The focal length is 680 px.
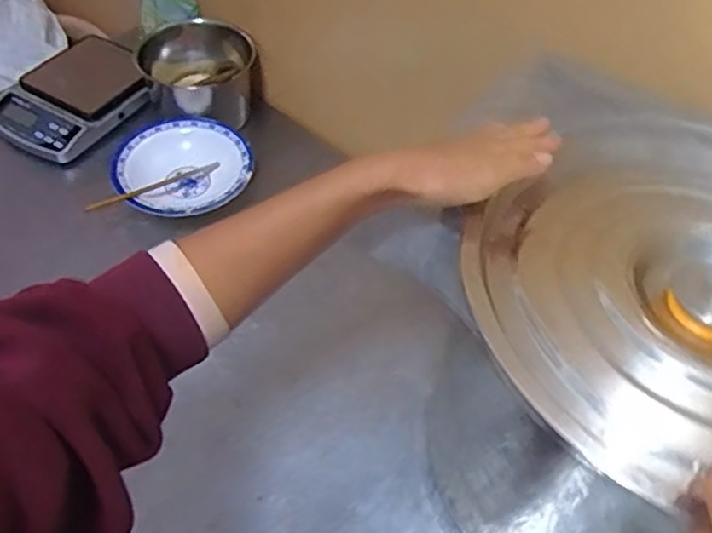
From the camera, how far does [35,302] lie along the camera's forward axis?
14.07 inches

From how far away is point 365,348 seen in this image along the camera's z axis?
29.57 inches

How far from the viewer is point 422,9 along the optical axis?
841 millimetres

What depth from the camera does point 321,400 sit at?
710 millimetres

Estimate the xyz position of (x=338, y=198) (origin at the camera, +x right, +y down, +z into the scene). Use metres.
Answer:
(-0.011, -0.043, 0.423)

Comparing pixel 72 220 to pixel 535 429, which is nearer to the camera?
pixel 535 429

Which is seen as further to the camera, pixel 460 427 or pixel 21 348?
pixel 460 427

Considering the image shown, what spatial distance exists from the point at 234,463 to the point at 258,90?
0.548 metres

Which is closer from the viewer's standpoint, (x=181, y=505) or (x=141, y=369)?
(x=141, y=369)

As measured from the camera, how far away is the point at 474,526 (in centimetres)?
62.7

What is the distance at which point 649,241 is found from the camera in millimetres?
470

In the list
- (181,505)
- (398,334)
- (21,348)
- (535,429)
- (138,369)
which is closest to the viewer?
(21,348)

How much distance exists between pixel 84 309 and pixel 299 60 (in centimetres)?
63.7

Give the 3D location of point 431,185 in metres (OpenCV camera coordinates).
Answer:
(0.049, -0.053, 0.436)

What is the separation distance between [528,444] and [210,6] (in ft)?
3.518

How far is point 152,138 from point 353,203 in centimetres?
50.8

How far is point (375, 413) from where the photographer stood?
70.1cm

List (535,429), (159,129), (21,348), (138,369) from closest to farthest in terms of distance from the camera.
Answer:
(21,348) < (138,369) < (535,429) < (159,129)

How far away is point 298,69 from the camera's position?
93.2cm

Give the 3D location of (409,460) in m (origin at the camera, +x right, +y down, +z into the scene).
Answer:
(0.051, 0.188, 0.672)

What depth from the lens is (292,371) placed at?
0.733 meters

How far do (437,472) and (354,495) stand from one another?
82 millimetres

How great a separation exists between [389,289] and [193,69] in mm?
466
